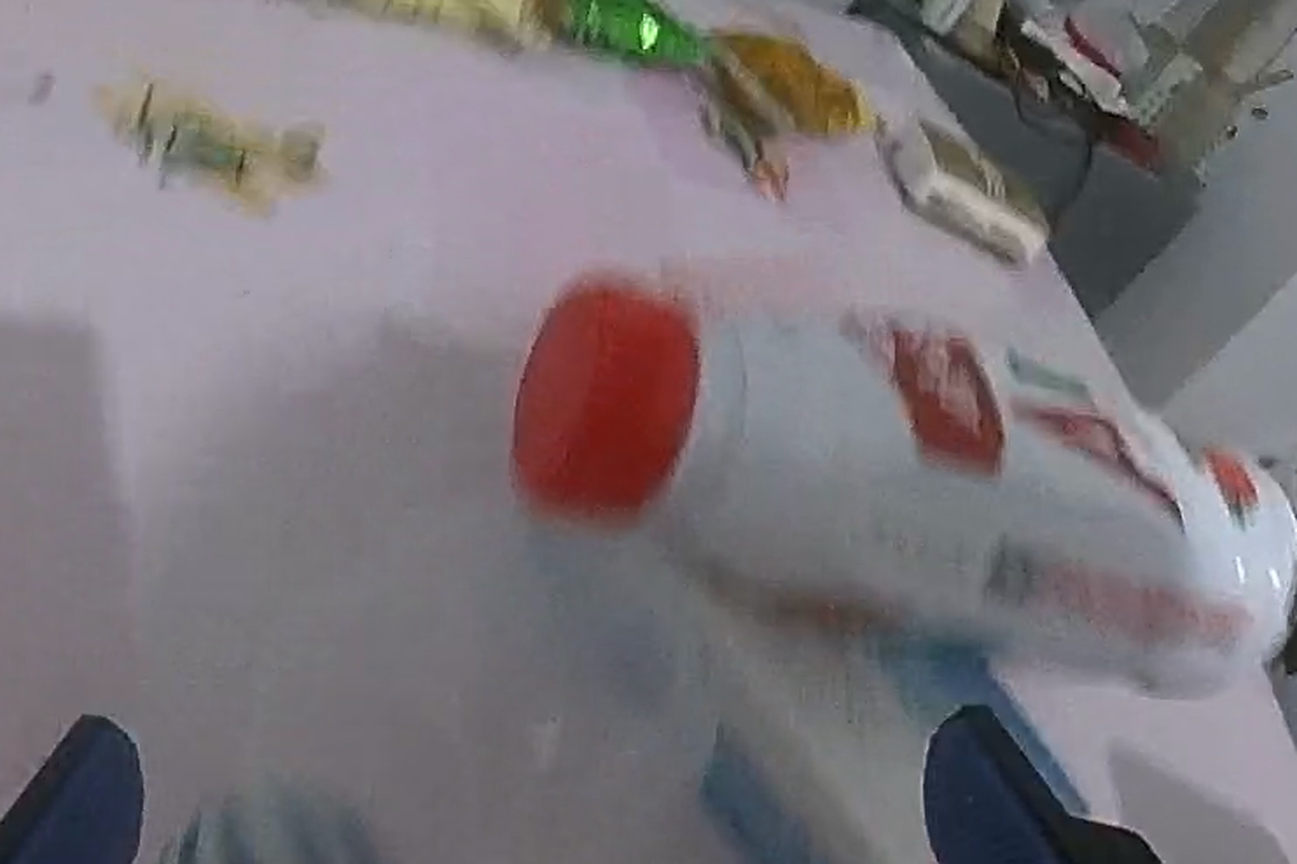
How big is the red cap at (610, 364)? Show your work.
Real size ≈ 3.8 cm
Edges: (590, 517), (621, 281)
Size in pixels = √((621 − 590)² + (517 − 281)²) = 238 px
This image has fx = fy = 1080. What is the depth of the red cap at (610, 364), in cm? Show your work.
Depth = focal length × real size / size in pixels = 1080 × 3.8 / 238 = 17.2 cm
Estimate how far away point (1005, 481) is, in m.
0.178
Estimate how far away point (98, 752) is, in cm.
9.9
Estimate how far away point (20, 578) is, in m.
0.172
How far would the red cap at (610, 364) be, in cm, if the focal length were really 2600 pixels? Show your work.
Depth = focal length × real size / size in pixels = 2600 × 3.8 / 238 = 41.5 cm
